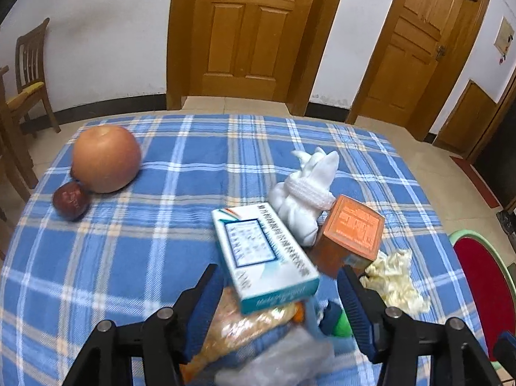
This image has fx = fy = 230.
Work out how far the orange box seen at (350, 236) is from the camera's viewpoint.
Maybe 15.5 cm.

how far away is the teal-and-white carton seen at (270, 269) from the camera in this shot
Roughly 12.8 cm.

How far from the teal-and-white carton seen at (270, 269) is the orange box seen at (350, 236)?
About 6.3 cm.

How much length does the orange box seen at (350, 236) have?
close to 6.4 cm

